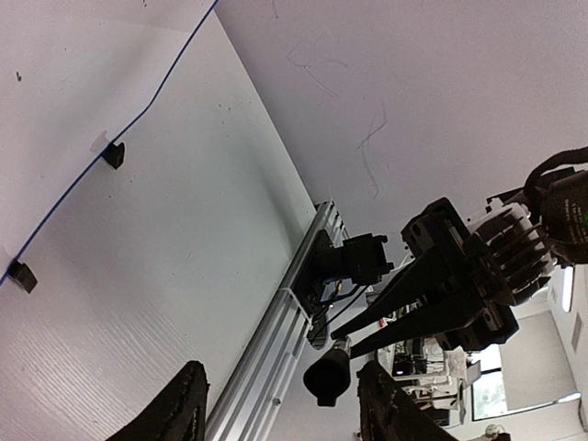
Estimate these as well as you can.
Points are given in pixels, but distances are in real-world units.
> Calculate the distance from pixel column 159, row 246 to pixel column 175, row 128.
about 16.5 cm
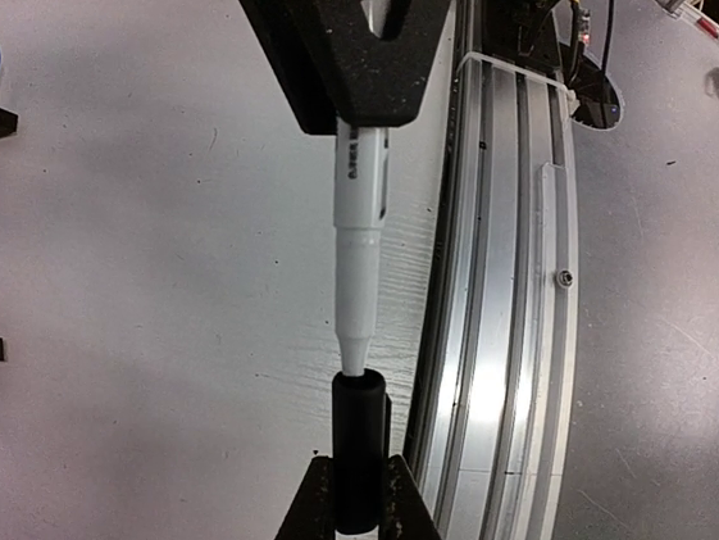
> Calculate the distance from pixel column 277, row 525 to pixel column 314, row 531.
about 16.7 cm
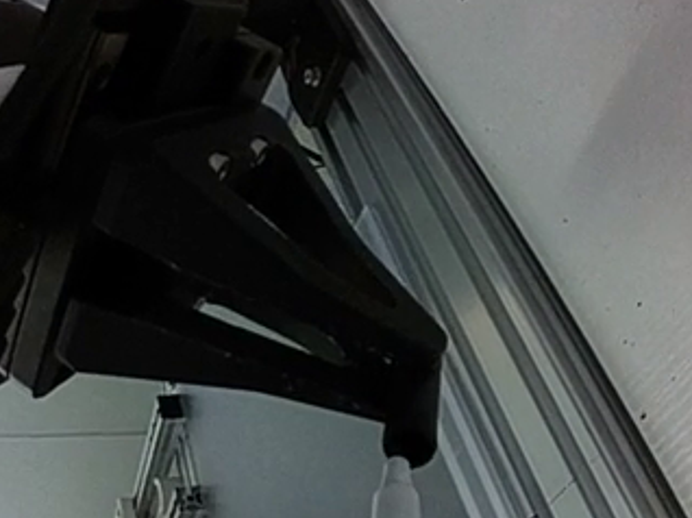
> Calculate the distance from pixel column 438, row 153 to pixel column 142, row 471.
about 69.3 cm
